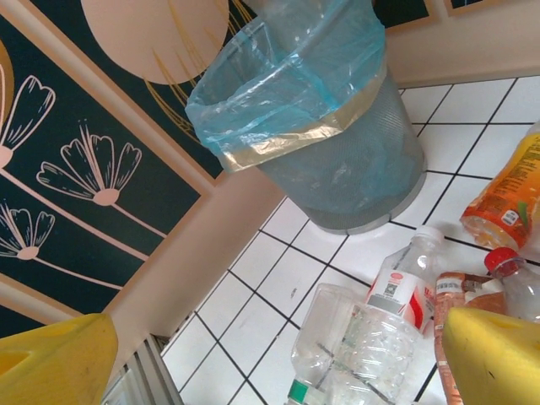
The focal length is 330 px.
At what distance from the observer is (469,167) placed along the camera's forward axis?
1.510 ft

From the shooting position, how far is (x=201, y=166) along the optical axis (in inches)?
26.40

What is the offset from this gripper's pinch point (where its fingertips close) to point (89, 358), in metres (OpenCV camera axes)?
(-0.047, 0.003, -0.012)

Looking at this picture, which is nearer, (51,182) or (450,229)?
(450,229)

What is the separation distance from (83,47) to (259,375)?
1.855ft

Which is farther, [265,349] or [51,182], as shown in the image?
[51,182]

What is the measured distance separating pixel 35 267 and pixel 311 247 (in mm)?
460

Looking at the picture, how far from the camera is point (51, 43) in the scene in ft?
1.645

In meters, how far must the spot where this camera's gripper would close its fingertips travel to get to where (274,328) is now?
0.426

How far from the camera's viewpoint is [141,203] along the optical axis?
0.621m

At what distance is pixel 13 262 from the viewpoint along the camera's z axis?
0.530 metres

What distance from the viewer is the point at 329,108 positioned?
1.113 ft

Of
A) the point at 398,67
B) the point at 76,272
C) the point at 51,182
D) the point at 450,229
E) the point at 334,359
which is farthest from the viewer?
the point at 398,67

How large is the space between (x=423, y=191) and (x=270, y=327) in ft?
0.991

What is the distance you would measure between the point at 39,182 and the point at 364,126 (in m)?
0.501

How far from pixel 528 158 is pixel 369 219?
19.7cm

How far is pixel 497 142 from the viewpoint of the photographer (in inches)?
18.03

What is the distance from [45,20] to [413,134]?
0.561 meters

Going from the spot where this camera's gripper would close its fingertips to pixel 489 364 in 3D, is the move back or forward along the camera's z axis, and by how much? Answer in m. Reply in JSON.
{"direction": "back", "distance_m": 0.020}

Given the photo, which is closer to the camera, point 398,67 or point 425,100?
point 425,100

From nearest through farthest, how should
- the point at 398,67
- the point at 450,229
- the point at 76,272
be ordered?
the point at 450,229, the point at 76,272, the point at 398,67

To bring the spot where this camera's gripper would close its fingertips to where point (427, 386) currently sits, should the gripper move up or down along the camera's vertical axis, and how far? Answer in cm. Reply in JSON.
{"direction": "down", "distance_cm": 14.5}

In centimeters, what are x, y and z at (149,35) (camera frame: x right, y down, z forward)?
(-20.8, -29.5, 57.3)

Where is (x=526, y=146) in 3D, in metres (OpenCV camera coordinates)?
(0.280, -0.065, 0.359)

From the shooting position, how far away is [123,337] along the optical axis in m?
0.655

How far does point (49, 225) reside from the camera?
1.794 feet

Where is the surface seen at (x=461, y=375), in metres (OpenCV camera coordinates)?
(0.049, 0.043, 0.084)
